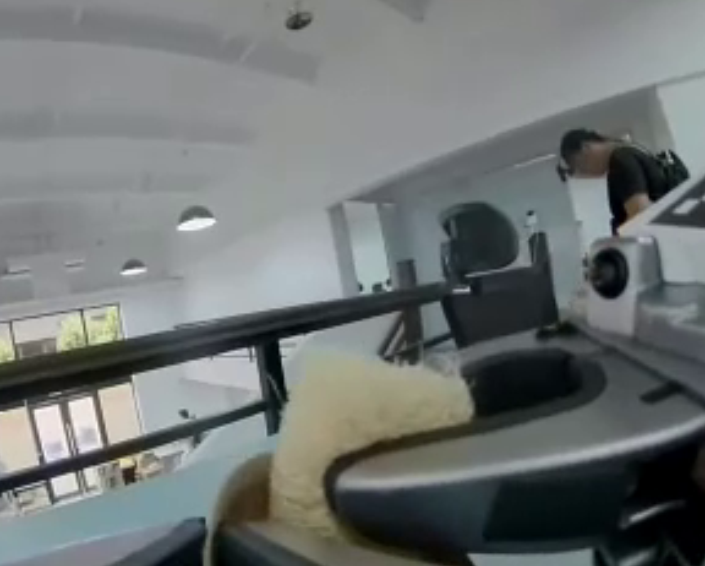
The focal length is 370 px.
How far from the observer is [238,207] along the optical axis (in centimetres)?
619.1

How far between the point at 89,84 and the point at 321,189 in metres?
3.13

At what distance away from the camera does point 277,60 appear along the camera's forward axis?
162.96 inches

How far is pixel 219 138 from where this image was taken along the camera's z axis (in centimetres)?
507.4

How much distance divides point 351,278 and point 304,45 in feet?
9.75

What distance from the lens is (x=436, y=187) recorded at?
6.17 m

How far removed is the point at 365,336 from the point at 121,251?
517.3 cm

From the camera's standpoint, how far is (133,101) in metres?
3.77

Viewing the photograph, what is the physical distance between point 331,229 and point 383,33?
2.44 m

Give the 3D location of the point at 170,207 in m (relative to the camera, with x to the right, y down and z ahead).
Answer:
(-3.298, -1.537, 6.390)

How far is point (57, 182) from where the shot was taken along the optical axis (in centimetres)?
430.9

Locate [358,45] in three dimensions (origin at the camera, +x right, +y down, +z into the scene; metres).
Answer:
(0.230, -2.768, 4.243)

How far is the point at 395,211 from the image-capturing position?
6635mm

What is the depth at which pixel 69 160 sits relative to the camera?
402.5cm

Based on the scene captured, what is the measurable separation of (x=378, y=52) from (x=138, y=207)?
458.4 cm

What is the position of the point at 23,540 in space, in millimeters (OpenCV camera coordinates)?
(-469, 396, 324)

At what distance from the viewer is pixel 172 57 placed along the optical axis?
3.36 metres

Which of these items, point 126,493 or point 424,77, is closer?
point 126,493

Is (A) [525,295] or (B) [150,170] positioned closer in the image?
(A) [525,295]

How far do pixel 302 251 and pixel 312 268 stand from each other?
0.31 m

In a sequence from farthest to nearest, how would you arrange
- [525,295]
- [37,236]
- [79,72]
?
[37,236], [79,72], [525,295]

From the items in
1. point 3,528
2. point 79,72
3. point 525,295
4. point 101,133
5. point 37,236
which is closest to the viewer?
point 3,528
